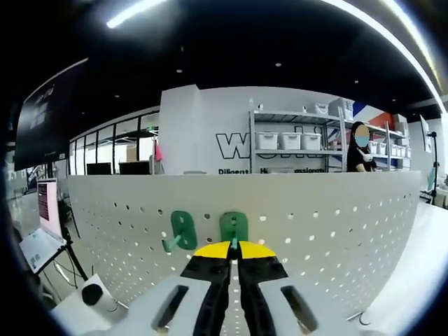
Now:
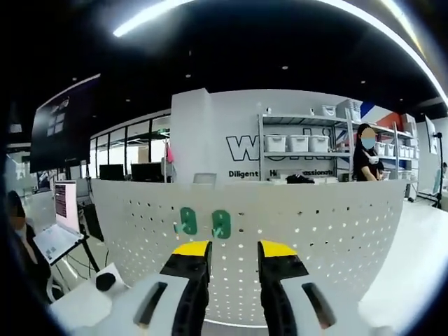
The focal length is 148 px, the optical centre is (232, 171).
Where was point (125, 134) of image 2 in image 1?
[113, 132]
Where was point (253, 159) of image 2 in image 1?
[243, 157]
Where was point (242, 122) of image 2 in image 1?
[233, 119]
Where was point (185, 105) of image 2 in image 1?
[174, 101]
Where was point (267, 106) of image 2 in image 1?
[259, 102]
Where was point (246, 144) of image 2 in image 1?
[236, 142]
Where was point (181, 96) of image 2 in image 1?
[171, 92]
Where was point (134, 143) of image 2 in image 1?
[123, 142]
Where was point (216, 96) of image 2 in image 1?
[207, 93]
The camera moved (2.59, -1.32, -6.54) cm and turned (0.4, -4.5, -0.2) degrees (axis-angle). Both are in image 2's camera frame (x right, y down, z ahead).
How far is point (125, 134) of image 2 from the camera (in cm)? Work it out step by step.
Same point in image 1: (113, 132)
Lens distortion: too large to triangulate
Depth by eye ≈ 353.3 cm
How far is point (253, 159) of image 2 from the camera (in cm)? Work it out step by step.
Same point in image 1: (243, 157)
Lens distortion: small
Corrected for the turn = (243, 157) rotated by (-0.4, 4.5, 0.2) degrees = (255, 158)
Shift in x = 255 - 253 = 2 px, too small to triangulate
Depth by eye ≈ 256.7 cm
